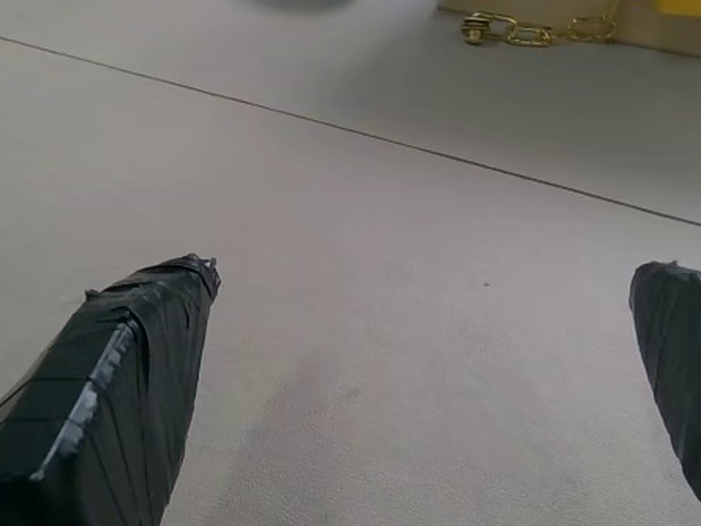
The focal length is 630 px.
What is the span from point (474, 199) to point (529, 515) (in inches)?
4.03

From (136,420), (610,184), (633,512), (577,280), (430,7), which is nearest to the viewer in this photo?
(136,420)

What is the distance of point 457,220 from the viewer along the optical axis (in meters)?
0.186

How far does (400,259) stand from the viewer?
6.72 inches

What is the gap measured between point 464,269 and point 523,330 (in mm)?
25

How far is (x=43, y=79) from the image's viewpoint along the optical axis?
0.765ft

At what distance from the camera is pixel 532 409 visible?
13.6 cm

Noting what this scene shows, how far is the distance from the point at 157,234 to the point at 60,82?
10.5cm

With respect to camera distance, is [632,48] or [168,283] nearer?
[168,283]

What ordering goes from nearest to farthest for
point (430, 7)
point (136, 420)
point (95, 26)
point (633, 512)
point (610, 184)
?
point (136, 420)
point (633, 512)
point (610, 184)
point (95, 26)
point (430, 7)

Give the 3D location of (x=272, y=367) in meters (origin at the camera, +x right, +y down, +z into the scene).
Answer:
(-0.017, 0.023, 0.140)

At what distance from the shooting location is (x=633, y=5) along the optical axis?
11.62 inches

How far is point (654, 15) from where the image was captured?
11.62 inches

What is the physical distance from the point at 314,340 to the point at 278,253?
0.104ft

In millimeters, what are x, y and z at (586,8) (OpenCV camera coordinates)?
(117, -126, 301)

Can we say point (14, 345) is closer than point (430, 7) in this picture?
Yes

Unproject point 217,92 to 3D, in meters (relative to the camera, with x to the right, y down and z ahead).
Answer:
(-0.051, -0.065, 0.236)

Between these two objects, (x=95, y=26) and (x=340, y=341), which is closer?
(x=340, y=341)

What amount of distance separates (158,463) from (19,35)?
25.6cm

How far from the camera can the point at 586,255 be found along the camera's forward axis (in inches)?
6.99

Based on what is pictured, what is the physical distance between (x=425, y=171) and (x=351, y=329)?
0.248ft

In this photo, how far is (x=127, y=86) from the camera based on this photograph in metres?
0.234

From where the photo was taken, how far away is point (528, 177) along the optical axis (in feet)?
0.681
